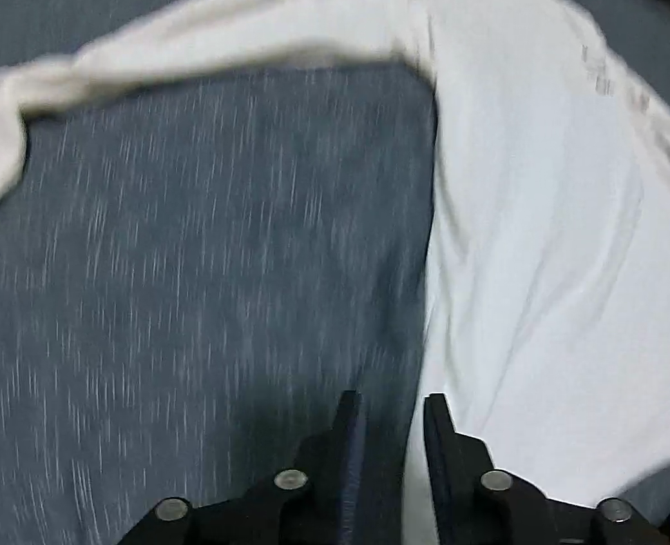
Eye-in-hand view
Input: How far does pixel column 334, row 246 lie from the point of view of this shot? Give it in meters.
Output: 0.25 m
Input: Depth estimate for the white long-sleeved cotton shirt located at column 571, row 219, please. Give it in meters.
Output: 0.29 m
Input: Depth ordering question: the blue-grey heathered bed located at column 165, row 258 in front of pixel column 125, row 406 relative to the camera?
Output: No
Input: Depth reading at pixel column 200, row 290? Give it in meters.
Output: 0.22 m
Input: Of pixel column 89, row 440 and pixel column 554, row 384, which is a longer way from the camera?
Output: Pixel column 554, row 384
